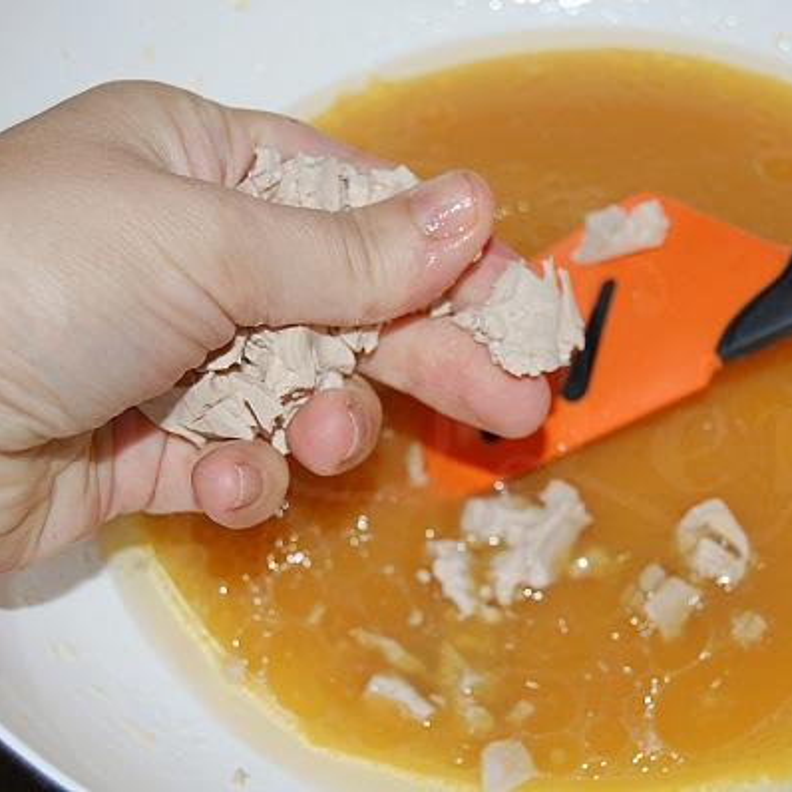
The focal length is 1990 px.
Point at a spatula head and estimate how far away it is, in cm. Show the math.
Pixel: (629, 341)
Edge pixels: (446, 492), (749, 233)
Size in the image = sqrt((749 - 446)**2 + (492 - 233)**2) = 399 px
True size ~ 8.8 cm
Depth = focal length * true size / size in the image = 1990 * 8.8 / 399 = 43.9 cm
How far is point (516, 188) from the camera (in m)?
0.479
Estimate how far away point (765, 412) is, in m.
0.444
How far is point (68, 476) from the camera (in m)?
0.390
